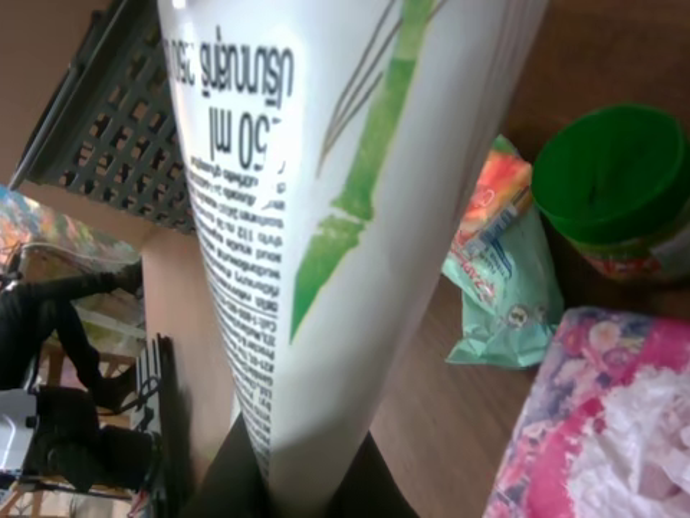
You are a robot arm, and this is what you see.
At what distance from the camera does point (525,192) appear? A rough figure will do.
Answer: Roughly 31 centimetres
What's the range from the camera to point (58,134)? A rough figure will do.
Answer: Roughly 43 centimetres
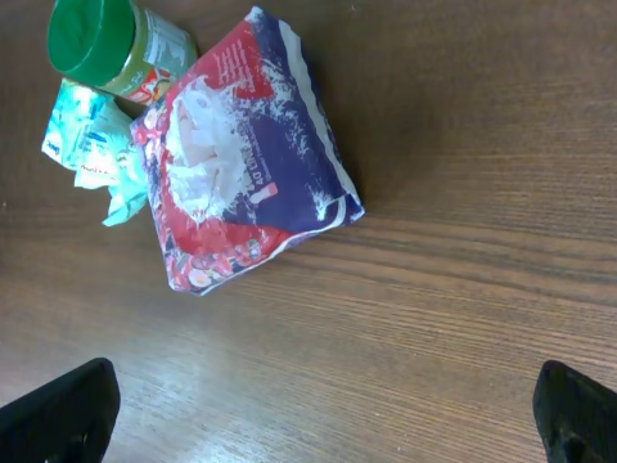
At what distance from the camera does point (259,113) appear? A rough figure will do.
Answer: Roughly 22 centimetres
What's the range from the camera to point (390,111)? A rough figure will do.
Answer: Roughly 25 centimetres
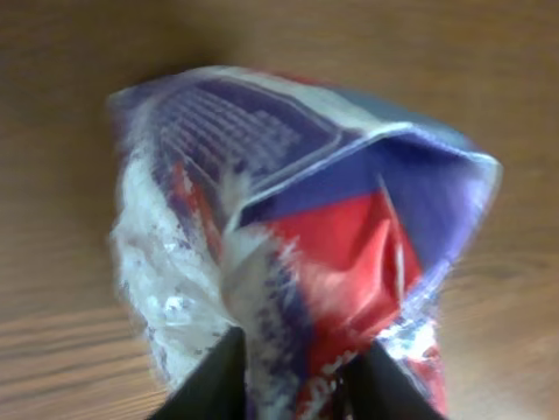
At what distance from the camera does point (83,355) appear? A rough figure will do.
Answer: Roughly 17 centimetres
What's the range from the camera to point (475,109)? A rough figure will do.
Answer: Roughly 22 centimetres
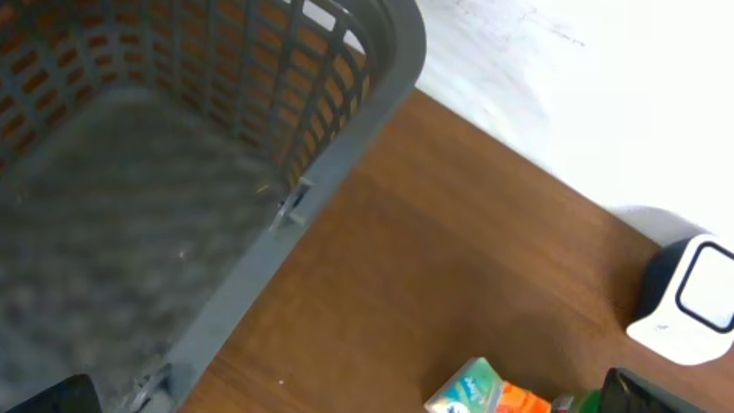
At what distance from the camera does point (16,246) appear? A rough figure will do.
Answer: Roughly 42 centimetres
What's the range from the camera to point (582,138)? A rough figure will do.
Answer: Roughly 59 centimetres
